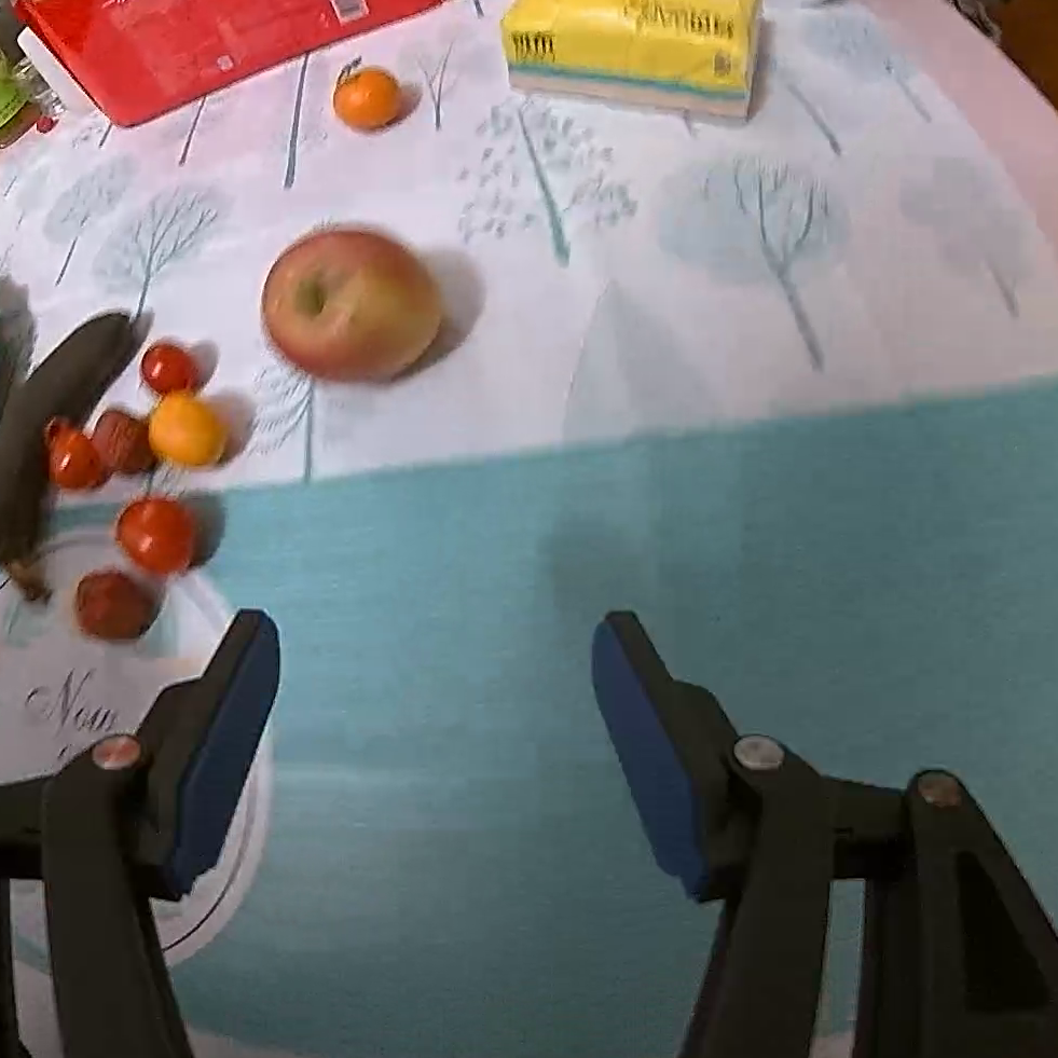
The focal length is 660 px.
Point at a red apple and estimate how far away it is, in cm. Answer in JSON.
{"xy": [352, 304], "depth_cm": 22.8}
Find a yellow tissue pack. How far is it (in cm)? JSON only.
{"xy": [615, 32], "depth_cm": 27.5}
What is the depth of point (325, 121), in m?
0.37
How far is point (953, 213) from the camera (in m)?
0.24
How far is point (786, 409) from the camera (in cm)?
22.3
